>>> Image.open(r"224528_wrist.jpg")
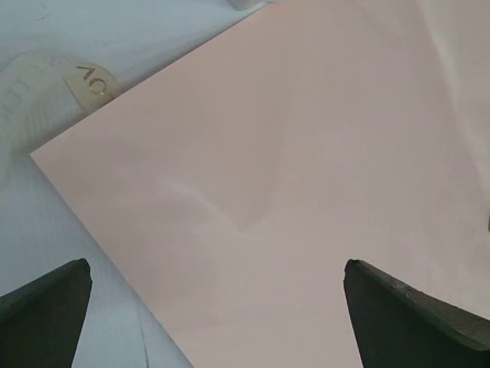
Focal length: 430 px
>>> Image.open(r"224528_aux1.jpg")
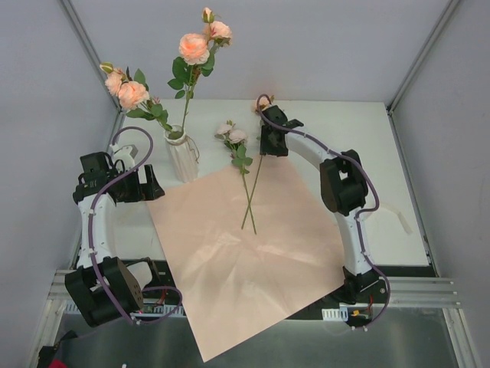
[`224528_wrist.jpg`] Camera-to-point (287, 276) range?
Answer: 0.30 metres
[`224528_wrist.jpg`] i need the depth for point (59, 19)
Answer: 0.23 metres
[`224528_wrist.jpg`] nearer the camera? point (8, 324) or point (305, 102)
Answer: point (8, 324)
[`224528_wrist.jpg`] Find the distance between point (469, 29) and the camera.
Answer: 0.33 metres
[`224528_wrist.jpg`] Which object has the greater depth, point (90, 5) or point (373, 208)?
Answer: point (373, 208)
